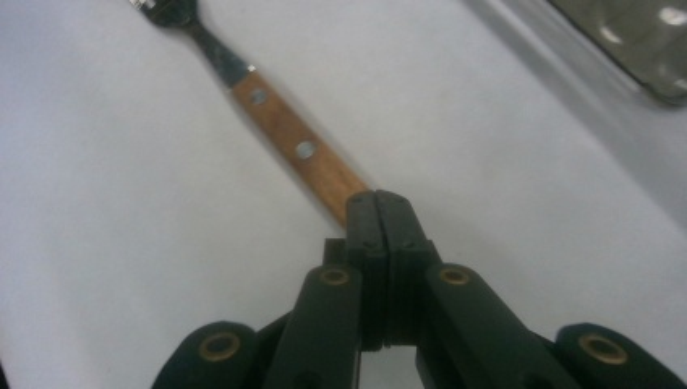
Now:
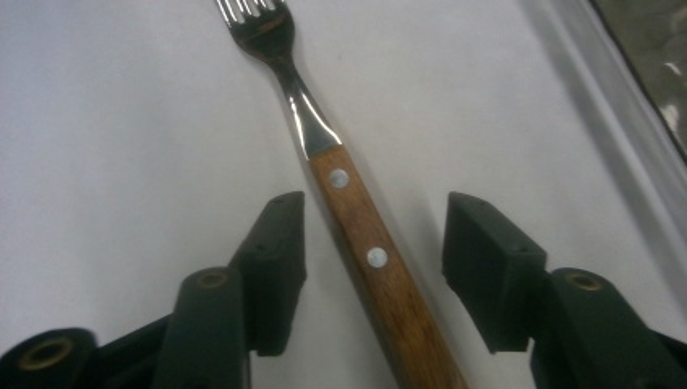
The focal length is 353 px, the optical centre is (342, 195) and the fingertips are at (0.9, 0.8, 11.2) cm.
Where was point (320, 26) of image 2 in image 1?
out of view
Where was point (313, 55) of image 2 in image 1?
[219, 13]
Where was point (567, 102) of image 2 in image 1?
out of view
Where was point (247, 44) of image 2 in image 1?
[160, 17]
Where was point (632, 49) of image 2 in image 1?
out of view
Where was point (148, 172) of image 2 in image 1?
[101, 148]
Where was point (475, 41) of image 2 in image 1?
out of view
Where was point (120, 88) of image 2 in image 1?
[62, 88]
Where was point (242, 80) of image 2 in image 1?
[164, 52]
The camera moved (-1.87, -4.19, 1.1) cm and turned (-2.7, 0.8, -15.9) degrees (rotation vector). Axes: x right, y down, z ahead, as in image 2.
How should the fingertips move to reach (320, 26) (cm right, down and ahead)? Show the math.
In image 1: out of view, so can't triangulate
Depth by eye: about 13.4 cm
Right of the camera = (x - centre x) * depth / focal length = (320 - 342) * 13.4 / 353 = -0.8 cm
Down from the camera = (y - centre y) * depth / focal length = (26 - 195) * 13.4 / 353 = -6.4 cm
Offset = (right, down, depth) - fingertips = (-0.8, -6.4, 13.4) - (0.9, 0.8, 11.2) = (-1.7, -7.2, 2.2) cm
Is that point where the fingertips would close? no
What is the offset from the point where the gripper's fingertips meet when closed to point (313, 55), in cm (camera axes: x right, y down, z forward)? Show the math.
In image 1: (219, 13)
Lens distortion: small
Without the rotation = (219, 13) rotated by (2.7, -0.8, 15.9) degrees = (269, -38)
Shift in y = -38 - 55 = -93 px
Pixels from centre = -38 - 195 = -233 px
Depth = (focal length * move down - pixels from centre * move ahead) / shift = (353 * (-4.19) - (-233) * 1.1) / (-93) = (-1479.07 - (-256.3)) / (-93) = -1222.77 / (-93) = 13.1 cm
Right of the camera = (x - centre x) * depth / focal length = (313 - 342) * 13.1 / 353 = -1.1 cm
Down from the camera = (y - centre y) * depth / focal length = (55 - 195) * 13.1 / 353 = -5.2 cm
Offset = (right, down, depth) - fingertips = (-1.1, -5.2, 13.1) - (0.9, 0.8, 11.2) = (-2.0, -6.0, 1.9) cm
Is that point where the fingertips would close? no
